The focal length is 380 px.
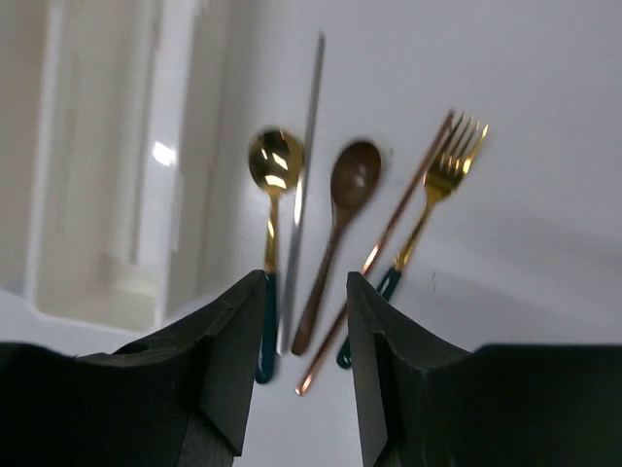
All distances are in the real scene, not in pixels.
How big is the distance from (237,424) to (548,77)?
0.279 metres

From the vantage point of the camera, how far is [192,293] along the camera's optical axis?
296 mm

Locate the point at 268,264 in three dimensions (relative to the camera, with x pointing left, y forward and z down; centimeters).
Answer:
(3.8, 28.4, 2.5)

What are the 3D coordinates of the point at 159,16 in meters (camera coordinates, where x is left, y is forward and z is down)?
(0.121, 0.287, -0.163)

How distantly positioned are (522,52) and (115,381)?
0.300 meters

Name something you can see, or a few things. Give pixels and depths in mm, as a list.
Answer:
- gold fork (452, 161): 263 mm
- copper chopstick (408, 195): 269 mm
- gold spoon (274, 161): 269 mm
- silvery chopstick (309, 127): 279 mm
- brown spoon (355, 175): 260 mm

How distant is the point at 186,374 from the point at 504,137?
0.856ft

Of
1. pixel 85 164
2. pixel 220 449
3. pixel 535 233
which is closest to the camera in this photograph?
pixel 220 449

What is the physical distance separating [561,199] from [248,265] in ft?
0.735

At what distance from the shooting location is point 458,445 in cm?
3.9

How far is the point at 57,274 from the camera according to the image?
10.67 inches

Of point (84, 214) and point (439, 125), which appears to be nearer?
point (439, 125)

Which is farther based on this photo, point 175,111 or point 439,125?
point 175,111

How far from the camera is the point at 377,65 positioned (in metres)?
0.270

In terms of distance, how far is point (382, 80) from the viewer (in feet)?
0.886

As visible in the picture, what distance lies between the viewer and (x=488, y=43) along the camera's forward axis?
10.18 inches

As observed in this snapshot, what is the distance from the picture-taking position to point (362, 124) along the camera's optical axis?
273 mm

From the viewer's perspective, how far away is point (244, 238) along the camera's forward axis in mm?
288
